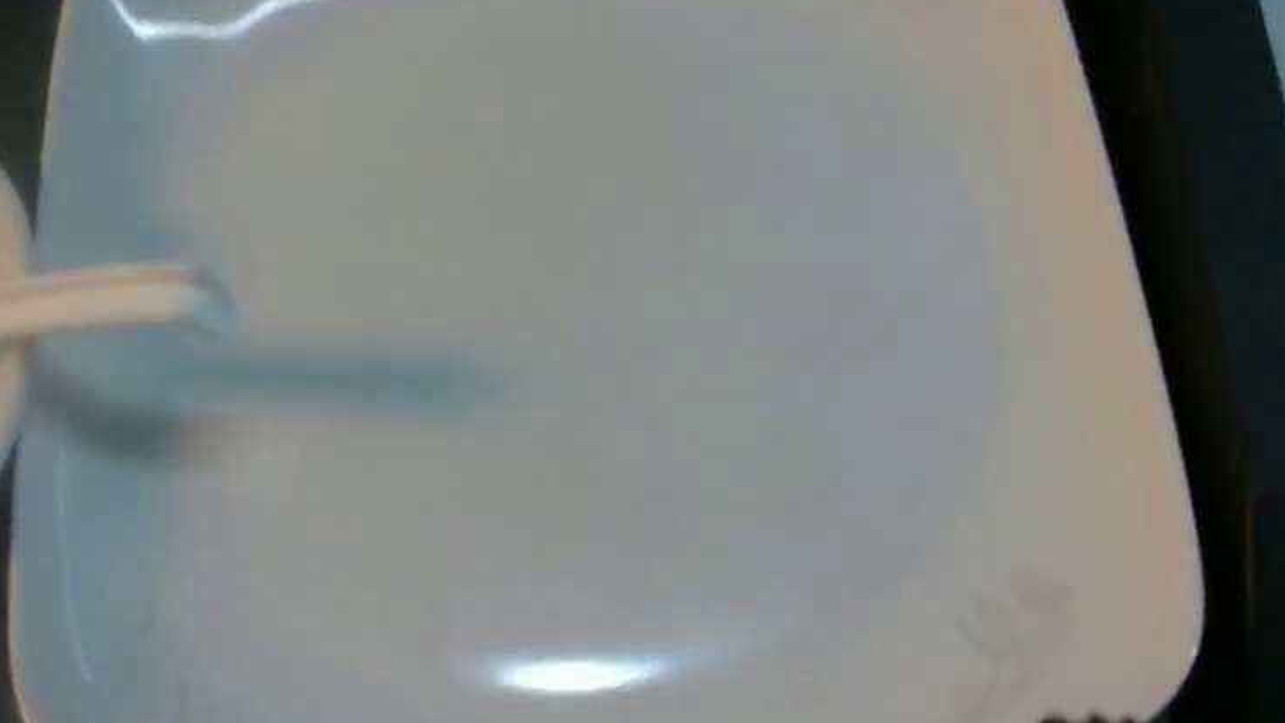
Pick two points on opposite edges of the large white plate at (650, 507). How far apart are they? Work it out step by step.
Real size ≈ 25.2 cm
Opposite edges: (32, 404), (1134, 276)
Size in the image = √((1134 - 32)² + (404 - 276)²) = 1109 px
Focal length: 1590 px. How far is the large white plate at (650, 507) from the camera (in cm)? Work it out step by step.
Depth = focal length × real size / size in the image = 1590 × 25.2 / 1109 = 36.1 cm
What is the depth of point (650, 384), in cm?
36.6
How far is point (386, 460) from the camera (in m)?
0.365
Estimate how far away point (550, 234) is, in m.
0.388
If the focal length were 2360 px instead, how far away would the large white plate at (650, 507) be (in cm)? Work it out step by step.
Depth = focal length × real size / size in the image = 2360 × 25.2 / 1109 = 53.6 cm
